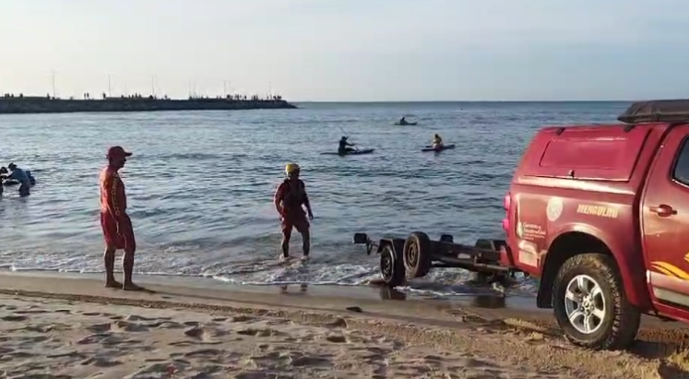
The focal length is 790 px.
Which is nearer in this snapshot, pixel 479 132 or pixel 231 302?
pixel 231 302

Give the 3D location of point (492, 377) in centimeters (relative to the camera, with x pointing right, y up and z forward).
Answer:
(102, -130, 545)

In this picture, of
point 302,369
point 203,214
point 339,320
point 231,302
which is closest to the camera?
point 302,369

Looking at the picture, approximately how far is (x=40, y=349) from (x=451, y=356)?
3.13 metres

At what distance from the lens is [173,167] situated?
34189mm

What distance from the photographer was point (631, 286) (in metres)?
5.80

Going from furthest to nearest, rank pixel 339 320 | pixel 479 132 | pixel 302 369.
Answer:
pixel 479 132 → pixel 339 320 → pixel 302 369

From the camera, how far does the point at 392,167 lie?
3230cm

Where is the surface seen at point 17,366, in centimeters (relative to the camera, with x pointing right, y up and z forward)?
(-225, -122, 544)

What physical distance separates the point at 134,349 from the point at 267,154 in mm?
37739

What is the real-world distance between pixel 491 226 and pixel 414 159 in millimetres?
19924

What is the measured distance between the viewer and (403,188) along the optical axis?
24188mm

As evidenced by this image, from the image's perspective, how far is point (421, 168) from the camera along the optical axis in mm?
31672

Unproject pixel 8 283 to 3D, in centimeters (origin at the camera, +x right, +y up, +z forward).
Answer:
(-452, -127, 1062)

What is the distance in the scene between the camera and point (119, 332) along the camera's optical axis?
6600mm

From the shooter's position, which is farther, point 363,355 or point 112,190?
point 112,190

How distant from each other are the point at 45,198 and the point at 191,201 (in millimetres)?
4472

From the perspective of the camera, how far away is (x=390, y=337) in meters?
6.84

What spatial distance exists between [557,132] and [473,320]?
2.26m

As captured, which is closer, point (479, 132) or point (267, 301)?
point (267, 301)

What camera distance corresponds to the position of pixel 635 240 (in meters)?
5.76

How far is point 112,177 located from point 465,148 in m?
37.1

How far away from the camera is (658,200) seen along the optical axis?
5.61 m
